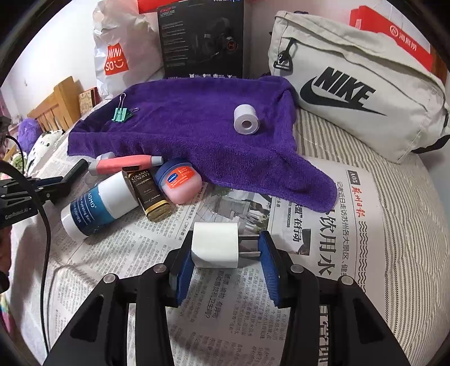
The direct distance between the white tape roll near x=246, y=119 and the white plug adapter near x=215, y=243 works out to 143 mm.
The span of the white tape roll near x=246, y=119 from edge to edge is 27 mm.
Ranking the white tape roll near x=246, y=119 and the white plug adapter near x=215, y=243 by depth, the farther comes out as the white tape roll.
